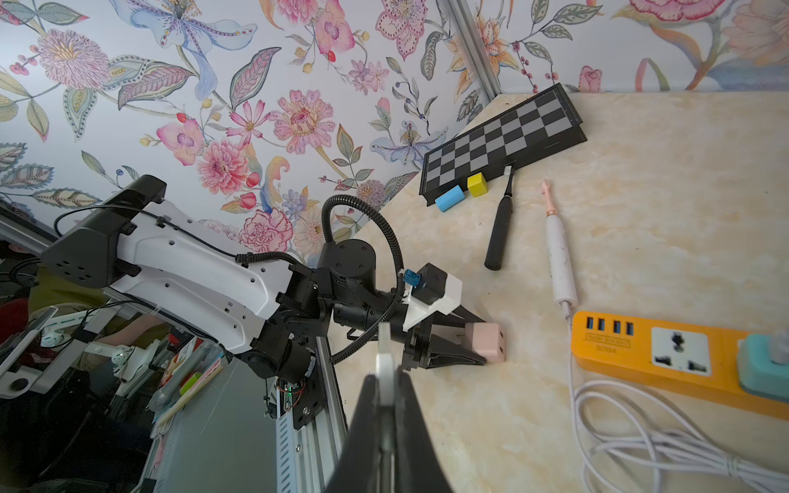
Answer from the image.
**The pink charger block and the orange power strip: which is further from the camera?**
pink charger block

**How wide should I open the fingers to get around the pink charger block (cm)? No need to be exact. Digits only.**
5

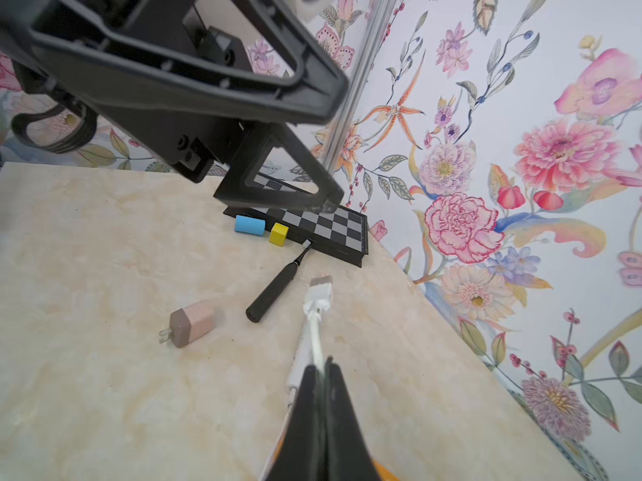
**The pink-brown plug adapter and the blue cylinder: which is further from the camera?**
blue cylinder

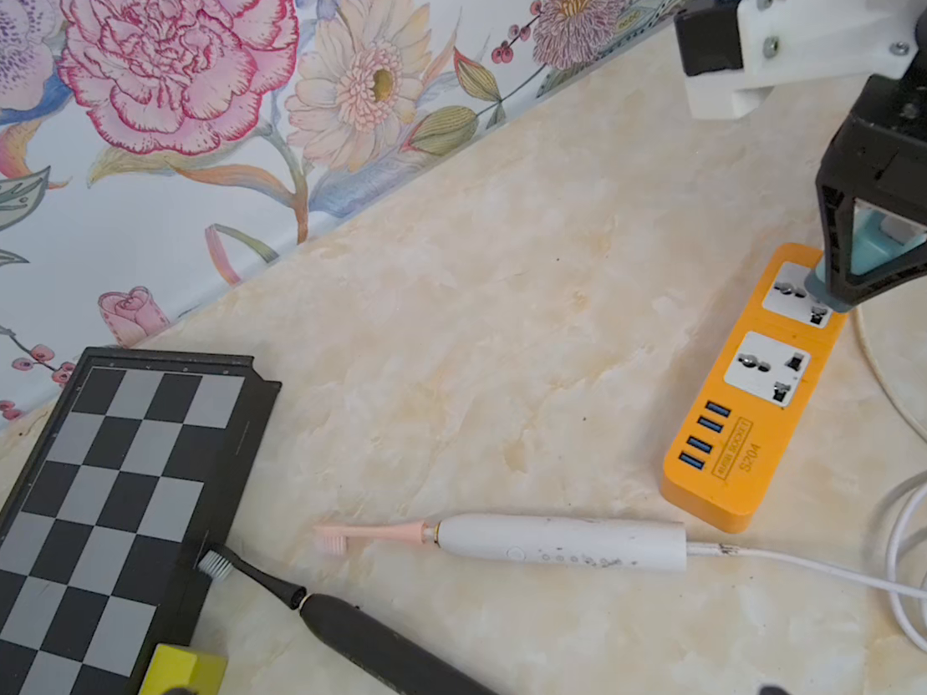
**The orange power strip and the chessboard: which is further from the camera?**
chessboard

